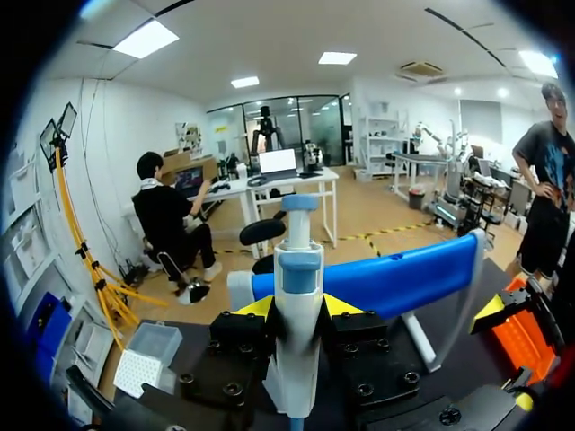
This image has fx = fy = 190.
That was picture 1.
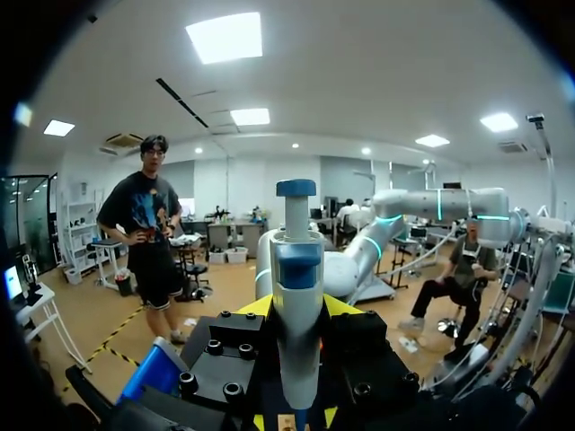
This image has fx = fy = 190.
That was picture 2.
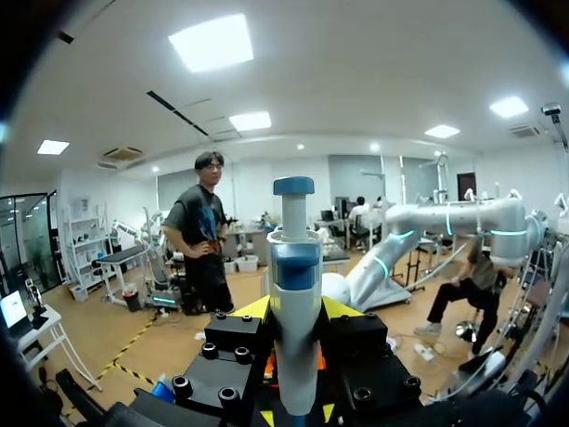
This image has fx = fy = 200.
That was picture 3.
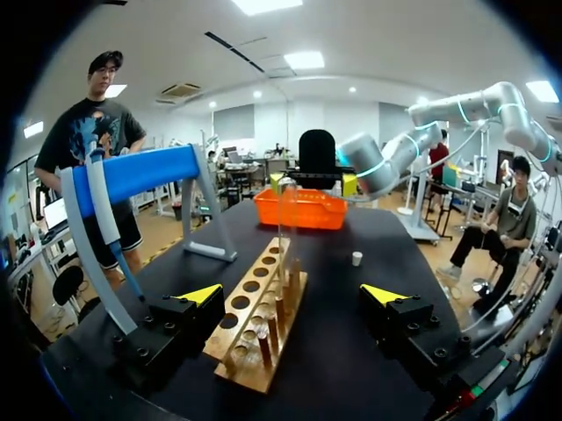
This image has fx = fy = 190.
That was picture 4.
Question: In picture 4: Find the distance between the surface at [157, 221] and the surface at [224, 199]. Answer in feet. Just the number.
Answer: 4.5

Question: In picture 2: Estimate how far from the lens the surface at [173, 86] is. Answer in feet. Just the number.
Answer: 4.6

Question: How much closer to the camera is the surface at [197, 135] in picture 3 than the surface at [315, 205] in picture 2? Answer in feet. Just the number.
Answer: 7.8

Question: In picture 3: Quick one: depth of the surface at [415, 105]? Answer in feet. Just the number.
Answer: 6.7

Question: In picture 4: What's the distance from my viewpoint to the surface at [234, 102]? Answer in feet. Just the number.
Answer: 14.6

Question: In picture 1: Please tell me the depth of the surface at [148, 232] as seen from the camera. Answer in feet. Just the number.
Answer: 3.6

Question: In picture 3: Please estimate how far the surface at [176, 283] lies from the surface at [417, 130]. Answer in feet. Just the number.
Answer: 16.5

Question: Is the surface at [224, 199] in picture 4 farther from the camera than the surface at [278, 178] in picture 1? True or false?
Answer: True.

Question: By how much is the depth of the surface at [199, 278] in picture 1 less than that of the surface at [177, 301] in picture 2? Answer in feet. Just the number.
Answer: 1.2

